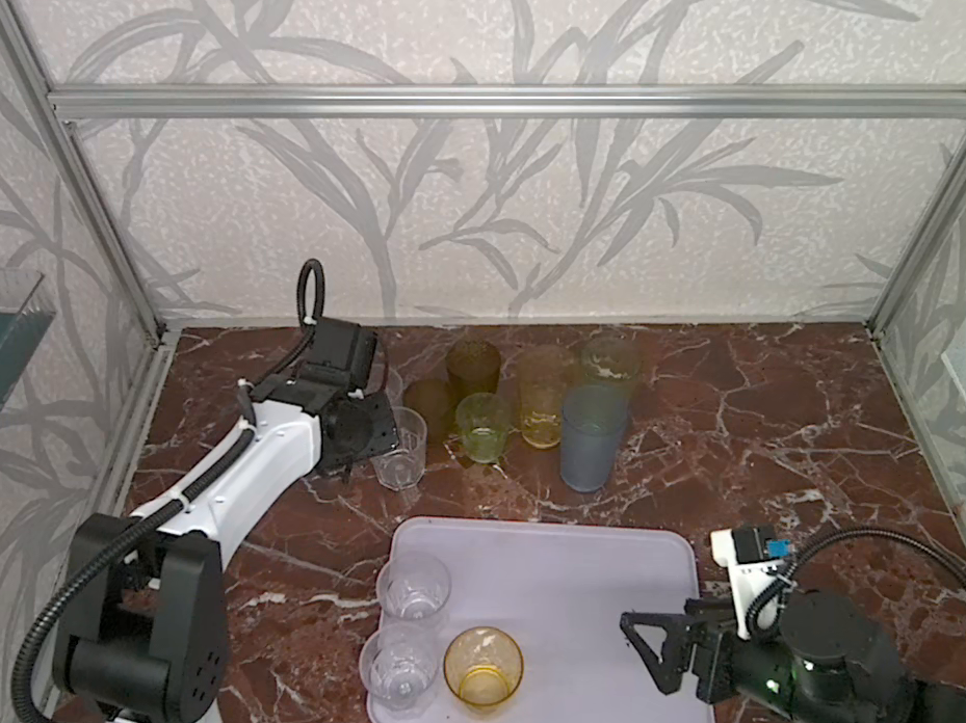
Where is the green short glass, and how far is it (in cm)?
(485, 418), 107.2 cm
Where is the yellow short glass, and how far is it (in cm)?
(485, 665), 86.9 cm
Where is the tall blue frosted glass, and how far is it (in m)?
(596, 412), 1.035 m
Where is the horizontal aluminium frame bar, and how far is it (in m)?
(934, 103), 0.979 m
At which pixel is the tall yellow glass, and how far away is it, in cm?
(538, 374), 104.8 cm
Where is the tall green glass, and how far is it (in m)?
(610, 348), 1.270 m
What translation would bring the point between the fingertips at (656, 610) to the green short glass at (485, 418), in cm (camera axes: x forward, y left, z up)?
34.0, 16.4, 17.2
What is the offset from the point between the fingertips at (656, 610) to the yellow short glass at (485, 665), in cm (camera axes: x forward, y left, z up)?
13.7, 16.4, -10.2
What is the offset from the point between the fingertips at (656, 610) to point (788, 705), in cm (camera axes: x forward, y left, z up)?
-12.7, -7.6, -3.9
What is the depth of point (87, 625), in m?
0.486
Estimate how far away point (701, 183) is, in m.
1.093
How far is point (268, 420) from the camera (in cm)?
62.9
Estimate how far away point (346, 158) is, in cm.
105.5
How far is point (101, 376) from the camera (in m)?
1.138
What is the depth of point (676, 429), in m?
1.111
